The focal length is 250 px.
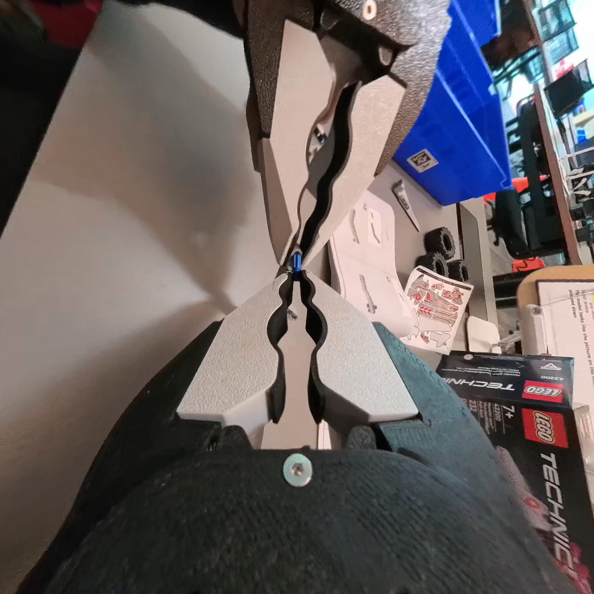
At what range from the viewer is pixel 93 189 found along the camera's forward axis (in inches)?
6.14

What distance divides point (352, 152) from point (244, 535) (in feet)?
0.475

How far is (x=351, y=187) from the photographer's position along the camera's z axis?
5.25 inches

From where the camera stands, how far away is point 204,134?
206 millimetres

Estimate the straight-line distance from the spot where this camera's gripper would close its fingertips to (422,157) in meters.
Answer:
0.353

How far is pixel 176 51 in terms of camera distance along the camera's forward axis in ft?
0.664

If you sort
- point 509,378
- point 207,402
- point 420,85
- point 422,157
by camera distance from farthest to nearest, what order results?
1. point 422,157
2. point 509,378
3. point 420,85
4. point 207,402

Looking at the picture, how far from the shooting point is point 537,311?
357 millimetres

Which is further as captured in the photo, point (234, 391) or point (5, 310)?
point (5, 310)

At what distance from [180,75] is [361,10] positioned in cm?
17.0

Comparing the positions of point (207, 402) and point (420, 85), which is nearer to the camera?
point (207, 402)

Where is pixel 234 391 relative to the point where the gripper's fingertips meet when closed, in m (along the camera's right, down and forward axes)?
(-0.017, 0.041, -0.083)

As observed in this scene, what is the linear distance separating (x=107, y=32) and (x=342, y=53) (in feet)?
0.580

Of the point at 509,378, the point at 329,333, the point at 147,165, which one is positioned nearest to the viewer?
the point at 329,333

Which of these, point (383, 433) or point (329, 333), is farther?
point (329, 333)

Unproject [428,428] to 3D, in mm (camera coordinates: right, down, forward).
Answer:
(32, 32, 61)

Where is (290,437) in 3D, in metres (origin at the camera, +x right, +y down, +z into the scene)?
(-0.006, 0.119, 0.210)

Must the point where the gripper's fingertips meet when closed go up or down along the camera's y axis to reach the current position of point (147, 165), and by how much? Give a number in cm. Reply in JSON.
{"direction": "up", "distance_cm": 7.9}

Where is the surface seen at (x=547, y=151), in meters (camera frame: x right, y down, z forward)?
(1.446, -0.840, 1.439)

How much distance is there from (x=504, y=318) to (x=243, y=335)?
262.0 centimetres

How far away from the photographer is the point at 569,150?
309.9 cm

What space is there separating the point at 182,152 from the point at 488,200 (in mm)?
2593

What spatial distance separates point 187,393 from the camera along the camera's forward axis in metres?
0.068

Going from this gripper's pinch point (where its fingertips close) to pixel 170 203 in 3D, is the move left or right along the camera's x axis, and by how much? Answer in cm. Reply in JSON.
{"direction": "left", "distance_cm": 9.3}

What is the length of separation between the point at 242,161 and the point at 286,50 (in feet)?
0.442

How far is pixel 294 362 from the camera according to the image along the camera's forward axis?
224mm

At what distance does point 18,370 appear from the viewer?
0.126 metres
